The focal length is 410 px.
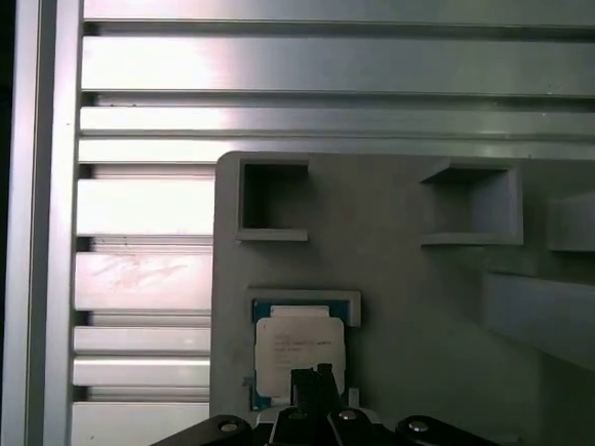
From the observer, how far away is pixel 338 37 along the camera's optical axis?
229 millimetres

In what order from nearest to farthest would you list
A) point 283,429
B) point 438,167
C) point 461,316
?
point 283,429 → point 438,167 → point 461,316

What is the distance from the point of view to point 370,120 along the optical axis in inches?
8.91

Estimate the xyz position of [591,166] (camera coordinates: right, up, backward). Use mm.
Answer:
(159, 30, -221)

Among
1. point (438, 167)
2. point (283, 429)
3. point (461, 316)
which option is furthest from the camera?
point (461, 316)

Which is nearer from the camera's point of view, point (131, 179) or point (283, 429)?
point (283, 429)

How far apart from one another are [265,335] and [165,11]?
7.27 inches

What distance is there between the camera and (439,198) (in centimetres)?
21.7

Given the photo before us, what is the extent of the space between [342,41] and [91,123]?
0.479ft

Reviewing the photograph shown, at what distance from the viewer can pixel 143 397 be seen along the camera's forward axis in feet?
0.705

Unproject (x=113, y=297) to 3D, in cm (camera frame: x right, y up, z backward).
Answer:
(-10.0, -4.0, -21.7)

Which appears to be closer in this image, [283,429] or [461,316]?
[283,429]

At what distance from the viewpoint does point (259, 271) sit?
212 millimetres

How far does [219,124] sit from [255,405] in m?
0.148

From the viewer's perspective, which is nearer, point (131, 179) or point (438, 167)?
point (438, 167)

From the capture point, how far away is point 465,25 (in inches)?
9.06

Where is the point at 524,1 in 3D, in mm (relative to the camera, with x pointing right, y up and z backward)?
(128, 125, -232)

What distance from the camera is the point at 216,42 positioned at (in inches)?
8.87

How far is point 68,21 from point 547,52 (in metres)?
0.269

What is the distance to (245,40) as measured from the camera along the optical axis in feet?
0.741

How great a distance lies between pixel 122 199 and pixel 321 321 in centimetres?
12.5

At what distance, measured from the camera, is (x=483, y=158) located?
18.0 cm

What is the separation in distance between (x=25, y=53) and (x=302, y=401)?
23.4cm
